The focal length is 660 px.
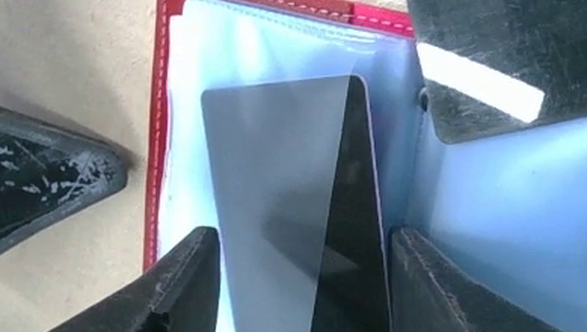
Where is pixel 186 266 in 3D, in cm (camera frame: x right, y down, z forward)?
(-1.9, 1.8, 11.5)

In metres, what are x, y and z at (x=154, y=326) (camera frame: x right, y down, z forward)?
(-0.019, 0.022, 0.089)

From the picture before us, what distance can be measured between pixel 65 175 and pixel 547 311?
0.422 feet

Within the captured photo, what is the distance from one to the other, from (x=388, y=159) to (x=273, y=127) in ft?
0.090

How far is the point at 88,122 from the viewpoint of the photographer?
20.8 cm

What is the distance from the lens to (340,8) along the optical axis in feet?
0.491

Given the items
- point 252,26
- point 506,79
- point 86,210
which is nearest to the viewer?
point 506,79

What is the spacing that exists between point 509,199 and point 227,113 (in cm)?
6.9

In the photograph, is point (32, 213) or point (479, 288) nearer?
point (479, 288)

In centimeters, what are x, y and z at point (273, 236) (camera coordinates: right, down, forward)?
(-0.5, 1.7, 15.8)

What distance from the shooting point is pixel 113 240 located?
218mm

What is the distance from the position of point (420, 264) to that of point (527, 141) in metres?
0.035

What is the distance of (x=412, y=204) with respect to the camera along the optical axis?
14.6 cm

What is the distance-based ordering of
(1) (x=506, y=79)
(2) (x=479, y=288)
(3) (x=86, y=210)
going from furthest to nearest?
1. (3) (x=86, y=210)
2. (1) (x=506, y=79)
3. (2) (x=479, y=288)

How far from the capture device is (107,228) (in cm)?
21.8

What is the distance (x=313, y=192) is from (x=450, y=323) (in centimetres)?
6.4

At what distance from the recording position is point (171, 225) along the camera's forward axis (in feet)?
0.630

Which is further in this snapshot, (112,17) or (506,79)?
(112,17)

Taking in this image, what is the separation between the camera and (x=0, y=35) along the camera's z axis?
221 mm

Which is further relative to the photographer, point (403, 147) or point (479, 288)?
point (403, 147)

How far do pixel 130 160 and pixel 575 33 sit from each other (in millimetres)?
133

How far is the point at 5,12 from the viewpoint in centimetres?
21.6

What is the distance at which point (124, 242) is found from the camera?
0.707 ft
